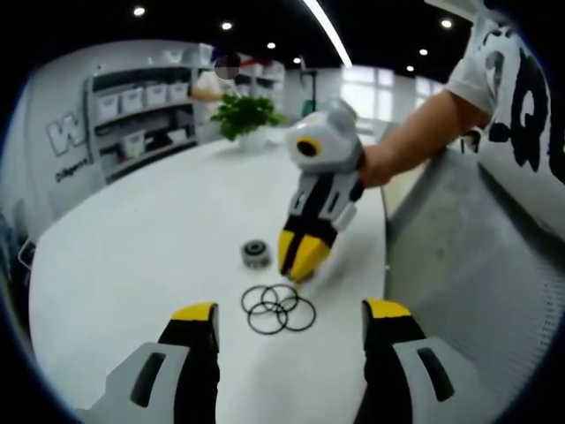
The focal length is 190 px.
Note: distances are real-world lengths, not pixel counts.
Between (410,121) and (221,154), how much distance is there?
87.0 centimetres

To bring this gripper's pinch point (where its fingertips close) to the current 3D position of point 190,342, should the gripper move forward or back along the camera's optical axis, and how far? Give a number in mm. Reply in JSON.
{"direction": "back", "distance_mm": 57}

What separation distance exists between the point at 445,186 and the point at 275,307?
29.2 cm

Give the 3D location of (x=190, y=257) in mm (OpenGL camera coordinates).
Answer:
(-152, -63, -262)

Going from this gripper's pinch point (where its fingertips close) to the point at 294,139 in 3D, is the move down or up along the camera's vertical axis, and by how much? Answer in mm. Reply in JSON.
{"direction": "up", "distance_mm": 142}

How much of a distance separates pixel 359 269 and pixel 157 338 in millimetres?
276

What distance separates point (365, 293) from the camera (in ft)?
0.681

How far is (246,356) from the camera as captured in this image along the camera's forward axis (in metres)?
0.144

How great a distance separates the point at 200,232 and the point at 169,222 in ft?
0.339

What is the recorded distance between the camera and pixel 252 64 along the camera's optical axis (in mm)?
2675

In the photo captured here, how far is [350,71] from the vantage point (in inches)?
135.97

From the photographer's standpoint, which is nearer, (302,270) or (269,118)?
(302,270)

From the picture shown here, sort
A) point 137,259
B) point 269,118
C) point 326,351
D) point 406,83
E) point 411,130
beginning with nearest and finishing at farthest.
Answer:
point 326,351, point 411,130, point 137,259, point 269,118, point 406,83

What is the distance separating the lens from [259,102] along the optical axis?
75.3 cm

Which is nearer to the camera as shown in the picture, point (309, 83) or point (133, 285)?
point (133, 285)

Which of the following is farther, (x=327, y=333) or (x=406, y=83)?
(x=406, y=83)

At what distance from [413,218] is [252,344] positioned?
1.055 feet

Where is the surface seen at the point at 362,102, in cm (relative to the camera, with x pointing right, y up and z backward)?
(181.6, 278.0, -369.7)

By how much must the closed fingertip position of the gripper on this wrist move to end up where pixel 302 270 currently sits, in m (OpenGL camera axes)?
(0.011, 0.006, -0.065)

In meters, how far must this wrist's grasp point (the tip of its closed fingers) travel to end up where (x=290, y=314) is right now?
0.088

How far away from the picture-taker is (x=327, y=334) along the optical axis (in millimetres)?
166

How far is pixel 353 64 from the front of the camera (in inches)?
131.48

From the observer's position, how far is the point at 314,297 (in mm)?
208

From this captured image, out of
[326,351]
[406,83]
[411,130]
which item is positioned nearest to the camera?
[326,351]

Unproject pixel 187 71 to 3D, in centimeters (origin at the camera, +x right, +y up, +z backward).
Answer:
(-135.5, 196.9, -170.2)

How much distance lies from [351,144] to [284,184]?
0.326 m

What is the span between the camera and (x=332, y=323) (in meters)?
0.176
